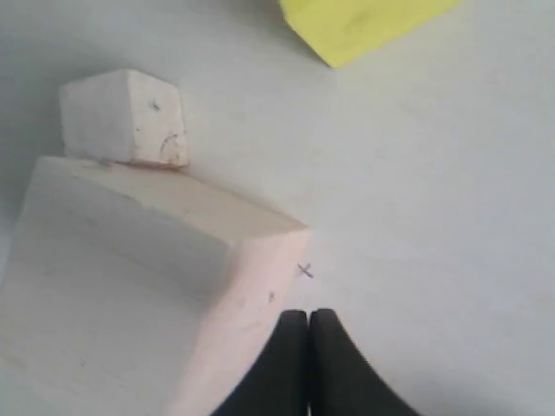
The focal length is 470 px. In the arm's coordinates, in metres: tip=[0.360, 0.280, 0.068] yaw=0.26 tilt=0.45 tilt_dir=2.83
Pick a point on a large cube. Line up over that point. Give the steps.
Large cube: at (146, 282)
Going straight down, the gripper lands at: (381, 271)
Offset right in the picture ≈ -0.056 m
Offset up in the picture ≈ 0.008 m, after correcting for the viewing angle (in raw pixels, the point is below the landing spot)
Picture right, in the arm's axes = (cos(yaw), sin(yaw)) = (cos(0.26), sin(0.26)) = (0.966, 0.257)
Picture up, in the arm's axes = (-sin(yaw), cos(yaw)) = (-0.257, 0.966)
Move = offset right * picture right + offset up * picture up = -0.056 * (0.966, 0.257) + 0.008 * (-0.257, 0.966) = (-0.056, -0.007) m
Target = tip + move = (0.360, 0.280) + (-0.056, -0.007) = (0.304, 0.273) m
Distance to move = sqrt((-0.056)^2 + (-0.007)^2) = 0.056 m
Lined up to begin with (within 0.02 m)? 0.056 >= 0.02, so no
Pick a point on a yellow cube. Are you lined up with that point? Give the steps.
Yellow cube: at (341, 29)
Going straight down, the gripper lands at: (381, 271)
Offset right in the picture ≈ -0.011 m
Offset up in the picture ≈ 0.091 m
Picture right, in the arm's axes = (cos(yaw), sin(yaw)) = (cos(0.26), sin(0.26)) = (0.966, 0.257)
Picture up, in the arm's axes = (-sin(yaw), cos(yaw)) = (-0.257, 0.966)
Move = offset right * picture right + offset up * picture up = -0.011 * (0.966, 0.257) + 0.091 * (-0.257, 0.966) = (-0.034, 0.085) m
Target = tip + move = (0.360, 0.280) + (-0.034, 0.085) = (0.326, 0.365) m
Distance to move = sqrt((-0.034)^2 + 0.085^2) = 0.092 m
Lined up (within 0.02 m)? 0.092 >= 0.02, so no
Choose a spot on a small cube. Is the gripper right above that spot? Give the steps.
Small cube: at (121, 115)
Going straight down, the gripper lands at: (381, 271)
Offset right in the picture ≈ -0.099 m
Offset up in the picture ≈ 0.062 m
Picture right, in the arm's axes = (cos(yaw), sin(yaw)) = (cos(0.26), sin(0.26)) = (0.966, 0.257)
Picture up, in the arm's axes = (-sin(yaw), cos(yaw)) = (-0.257, 0.966)
Move = offset right * picture right + offset up * picture up = -0.099 * (0.966, 0.257) + 0.062 * (-0.257, 0.966) = (-0.112, 0.034) m
Target = tip + move = (0.360, 0.280) + (-0.112, 0.034) = (0.248, 0.314) m
Distance to move = sqrt((-0.112)^2 + 0.034^2) = 0.117 m
Lined up (within 0.02 m)? 0.117 >= 0.02, so no
